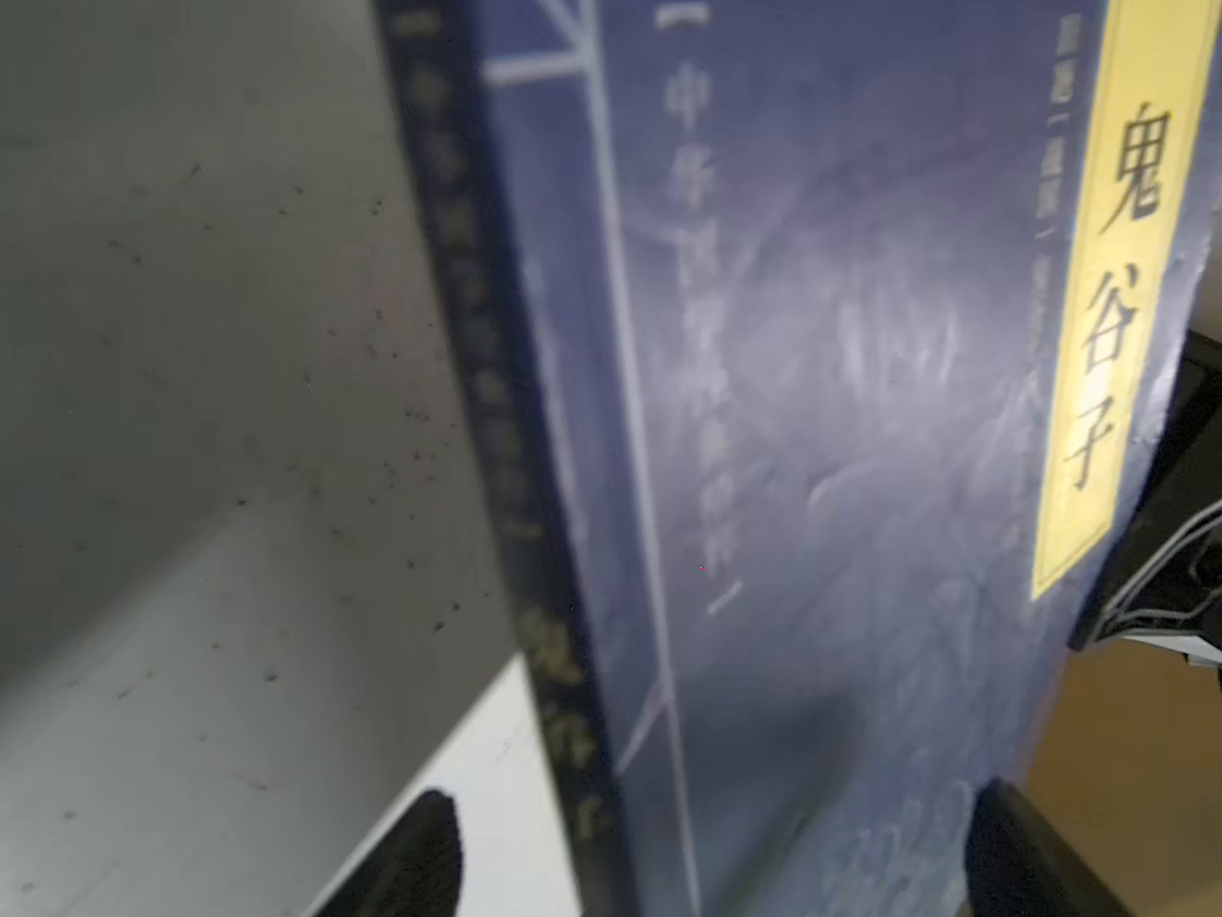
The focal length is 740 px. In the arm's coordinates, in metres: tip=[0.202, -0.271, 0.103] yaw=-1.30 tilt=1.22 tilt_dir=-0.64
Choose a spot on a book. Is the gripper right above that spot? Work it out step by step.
Book: pixel (818, 36)
Spot straight below the gripper: (226, 732)
Offset right in the image: about -0.041 m, ignoring height (the point only appears right of the landing spot because of the viewpoint)
Offset up in the image: about 0.069 m
Image right, in the arm's axes = (cos(yaw), sin(yaw)) = (cos(-1.30), sin(-1.30)) = (0.267, -0.964)
Image up, in the arm's axes = (-sin(yaw), cos(yaw)) = (0.964, 0.267)
Move = offset right * image right + offset up * image up = -0.041 * (0.267, -0.964) + 0.069 * (0.964, 0.267) = (0.056, 0.058) m
New position = tip + move = (0.202, -0.271) + (0.056, 0.058) = (0.258, -0.213) m
Distance to move = sqrt(0.056^2 + 0.058^2) = 0.081 m
Lined up (within 0.02 m)? 0.081 >= 0.02, so no
